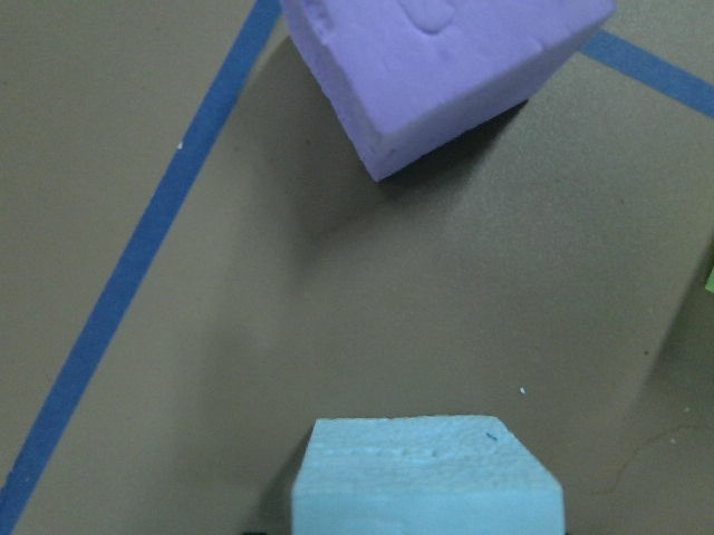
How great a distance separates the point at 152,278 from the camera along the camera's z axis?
166 mm

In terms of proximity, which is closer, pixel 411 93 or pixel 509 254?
pixel 411 93

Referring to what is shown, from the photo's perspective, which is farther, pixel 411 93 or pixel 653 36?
pixel 653 36

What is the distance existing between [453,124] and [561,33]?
35 millimetres

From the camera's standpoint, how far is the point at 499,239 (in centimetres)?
16.7

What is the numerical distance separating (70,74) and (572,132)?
0.165 m

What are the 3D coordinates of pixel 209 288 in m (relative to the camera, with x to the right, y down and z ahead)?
(-0.048, 0.007, 0.166)

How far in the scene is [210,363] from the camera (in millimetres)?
166

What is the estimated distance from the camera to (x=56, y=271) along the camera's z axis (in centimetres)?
16.7

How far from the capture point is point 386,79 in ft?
0.362

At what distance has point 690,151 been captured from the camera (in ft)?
0.548

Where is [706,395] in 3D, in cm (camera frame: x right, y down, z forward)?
(11.3, 4.2, 16.6)

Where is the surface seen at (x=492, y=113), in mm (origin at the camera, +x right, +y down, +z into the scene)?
(41, -46, 156)

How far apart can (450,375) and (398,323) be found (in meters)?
0.023

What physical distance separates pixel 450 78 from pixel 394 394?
99 mm

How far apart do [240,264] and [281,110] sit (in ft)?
0.170

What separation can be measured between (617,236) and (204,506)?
0.159 metres

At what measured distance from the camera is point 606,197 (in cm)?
16.7

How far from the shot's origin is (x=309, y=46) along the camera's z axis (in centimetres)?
13.3

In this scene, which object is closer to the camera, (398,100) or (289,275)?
(398,100)

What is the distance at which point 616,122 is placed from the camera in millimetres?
167
